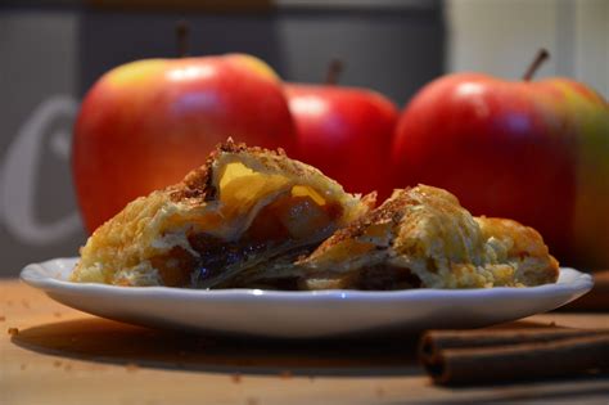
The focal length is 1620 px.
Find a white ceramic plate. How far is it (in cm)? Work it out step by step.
Location: (302, 305)
Edges: (21, 274), (583, 293)
Apparent span = √((583 - 21)² + (293 - 274)²) = 562 px
Physical span ≈ 15.2 cm
Distance from the camera = focal length × physical span / apparent span = 1620 × 15.2 / 562 = 43.8 cm
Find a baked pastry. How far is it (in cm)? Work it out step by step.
Location: (221, 223)
Edges: (77, 264), (373, 197)
Apparent span = √((373 - 77)² + (264 - 197)²) = 303 px
Physical span ≈ 8.9 cm
Distance from the camera = focal length × physical span / apparent span = 1620 × 8.9 / 303 = 47.6 cm
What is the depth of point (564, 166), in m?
0.676
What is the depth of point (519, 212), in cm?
67.5
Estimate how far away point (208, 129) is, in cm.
67.8
